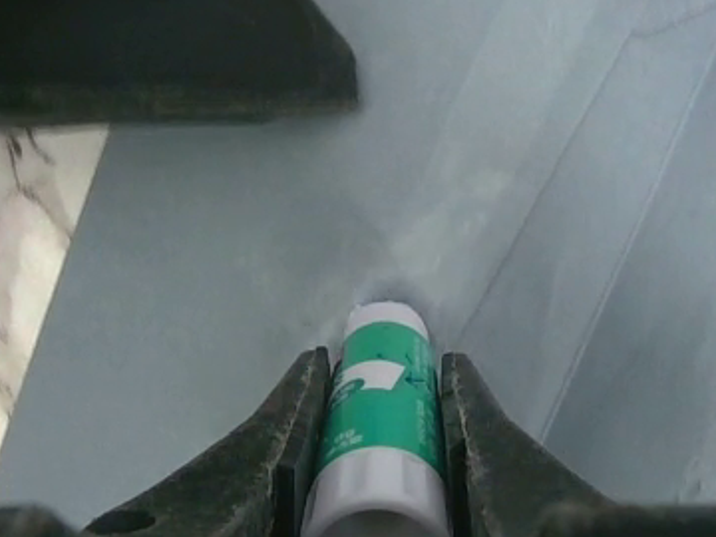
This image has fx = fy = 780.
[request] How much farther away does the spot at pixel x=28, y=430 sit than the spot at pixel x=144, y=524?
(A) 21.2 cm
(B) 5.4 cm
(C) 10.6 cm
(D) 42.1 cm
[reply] C
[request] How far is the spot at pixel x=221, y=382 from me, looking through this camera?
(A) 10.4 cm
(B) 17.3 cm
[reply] B
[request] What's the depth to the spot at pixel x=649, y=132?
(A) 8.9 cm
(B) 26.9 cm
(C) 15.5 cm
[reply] C
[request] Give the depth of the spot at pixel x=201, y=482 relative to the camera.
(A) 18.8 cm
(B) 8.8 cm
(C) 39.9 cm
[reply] B
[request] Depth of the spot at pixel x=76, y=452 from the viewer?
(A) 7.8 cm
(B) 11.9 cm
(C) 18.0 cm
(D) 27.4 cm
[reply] C
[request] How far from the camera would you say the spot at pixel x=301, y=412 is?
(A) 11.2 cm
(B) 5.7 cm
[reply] A
